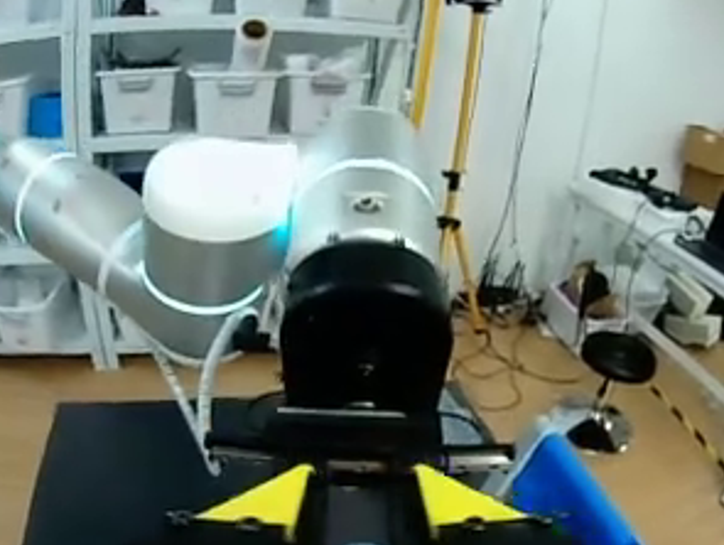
Is it the surface at (533, 386) or the surface at (364, 254) that's closer to the camera?
It's the surface at (364, 254).
Could you estimate how far the surface at (496, 379) is from the camera? Report lengths in feet.
About 7.3 feet.
Let me know the depth of the surface at (519, 224). Report lengths in feet.
9.1 feet, roughly.
